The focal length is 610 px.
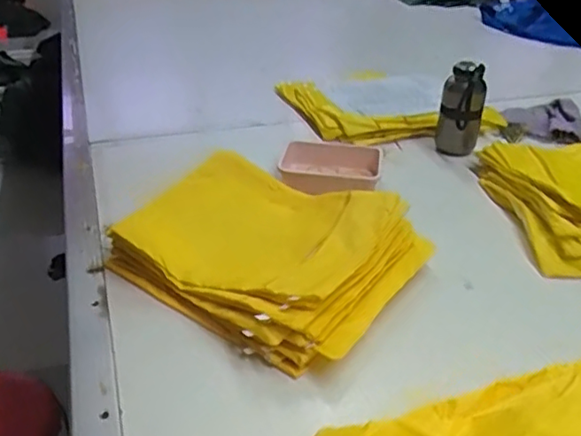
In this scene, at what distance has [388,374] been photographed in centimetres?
70.2

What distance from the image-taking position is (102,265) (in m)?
0.848

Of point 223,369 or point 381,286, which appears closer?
point 223,369

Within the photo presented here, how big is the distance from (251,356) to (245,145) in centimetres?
70.2

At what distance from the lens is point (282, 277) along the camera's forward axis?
2.404 feet

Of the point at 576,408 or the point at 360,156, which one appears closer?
the point at 576,408

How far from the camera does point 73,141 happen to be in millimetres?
1207

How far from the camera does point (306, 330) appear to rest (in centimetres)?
67.2

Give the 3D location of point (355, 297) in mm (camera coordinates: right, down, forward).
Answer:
(79, 96, 743)

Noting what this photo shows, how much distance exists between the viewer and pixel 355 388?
68.4 cm

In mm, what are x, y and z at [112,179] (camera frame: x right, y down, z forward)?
(-331, -72, 1111)

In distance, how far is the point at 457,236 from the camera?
3.040ft

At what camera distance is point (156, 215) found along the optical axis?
836 millimetres

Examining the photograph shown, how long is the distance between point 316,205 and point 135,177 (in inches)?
16.35

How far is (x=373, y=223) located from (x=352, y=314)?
0.519 ft

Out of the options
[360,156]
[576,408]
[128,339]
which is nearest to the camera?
[576,408]

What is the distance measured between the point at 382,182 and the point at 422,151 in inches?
7.54

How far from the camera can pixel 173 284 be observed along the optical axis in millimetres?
786

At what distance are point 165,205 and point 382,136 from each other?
54.8 cm

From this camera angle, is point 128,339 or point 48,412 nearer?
point 128,339

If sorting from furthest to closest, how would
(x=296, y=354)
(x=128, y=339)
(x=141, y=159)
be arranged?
(x=141, y=159), (x=128, y=339), (x=296, y=354)

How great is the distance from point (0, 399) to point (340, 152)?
78.2 cm

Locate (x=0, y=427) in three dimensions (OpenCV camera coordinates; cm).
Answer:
(-52.0, 37.6, 106.3)
